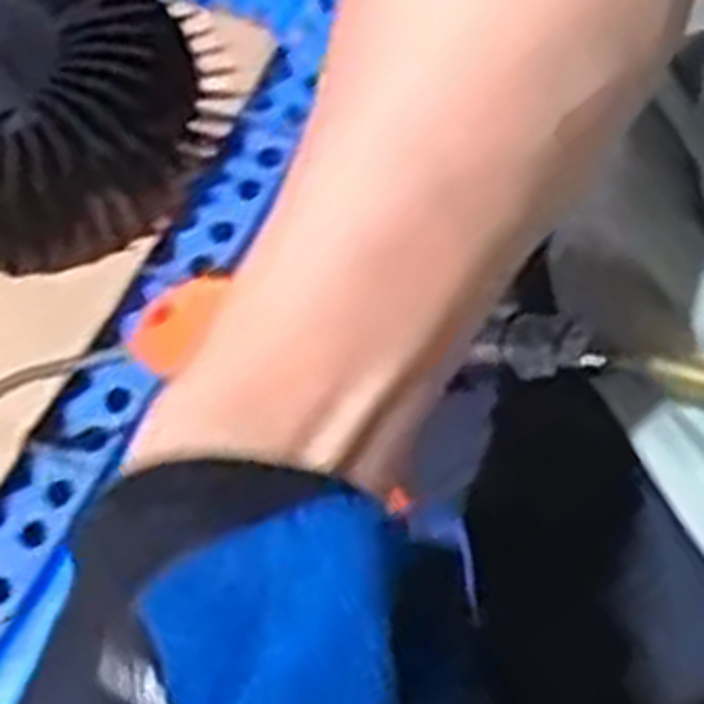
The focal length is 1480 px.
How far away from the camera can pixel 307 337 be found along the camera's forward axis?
13.64 inches

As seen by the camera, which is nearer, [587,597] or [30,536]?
[587,597]

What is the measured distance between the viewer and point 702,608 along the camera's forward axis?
1.465ft

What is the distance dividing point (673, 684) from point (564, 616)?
0.124ft

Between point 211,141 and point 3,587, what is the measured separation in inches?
8.69

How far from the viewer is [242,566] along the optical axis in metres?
0.273

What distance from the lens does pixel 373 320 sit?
0.350 m

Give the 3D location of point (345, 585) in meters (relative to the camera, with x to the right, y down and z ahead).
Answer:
(-0.001, 0.042, 0.274)

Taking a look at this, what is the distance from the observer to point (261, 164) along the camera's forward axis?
0.715 metres

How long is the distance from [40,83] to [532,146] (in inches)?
13.97

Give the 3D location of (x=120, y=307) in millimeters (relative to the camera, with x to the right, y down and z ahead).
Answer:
(-102, -21, 682)

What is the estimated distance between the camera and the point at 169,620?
0.896 ft

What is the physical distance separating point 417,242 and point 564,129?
0.052m

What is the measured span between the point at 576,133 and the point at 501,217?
0.110 ft

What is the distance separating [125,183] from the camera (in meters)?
0.688

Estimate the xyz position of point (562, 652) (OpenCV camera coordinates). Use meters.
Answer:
(0.063, 0.090, 0.450)

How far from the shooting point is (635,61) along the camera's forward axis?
38.3 cm

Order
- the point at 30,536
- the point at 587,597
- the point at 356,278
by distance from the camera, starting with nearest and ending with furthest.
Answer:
the point at 356,278
the point at 587,597
the point at 30,536

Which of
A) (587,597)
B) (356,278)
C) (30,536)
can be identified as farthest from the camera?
(30,536)

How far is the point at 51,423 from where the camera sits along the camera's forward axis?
671 millimetres

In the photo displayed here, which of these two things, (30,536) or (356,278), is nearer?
(356,278)

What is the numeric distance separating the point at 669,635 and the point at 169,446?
190 mm
